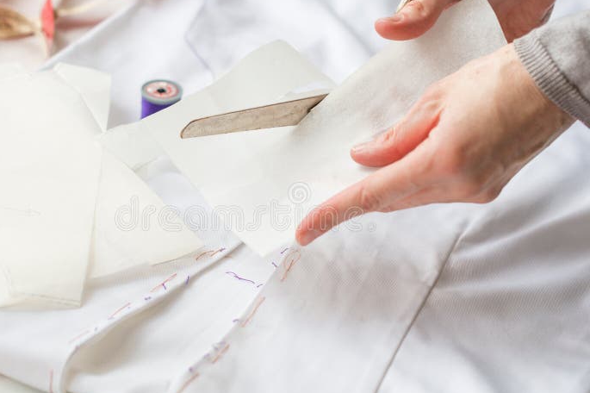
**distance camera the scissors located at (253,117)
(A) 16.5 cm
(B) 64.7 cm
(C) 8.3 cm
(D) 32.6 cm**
(B)

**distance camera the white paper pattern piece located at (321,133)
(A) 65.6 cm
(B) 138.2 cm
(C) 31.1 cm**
(A)

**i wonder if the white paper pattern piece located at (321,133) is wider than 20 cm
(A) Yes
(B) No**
(B)

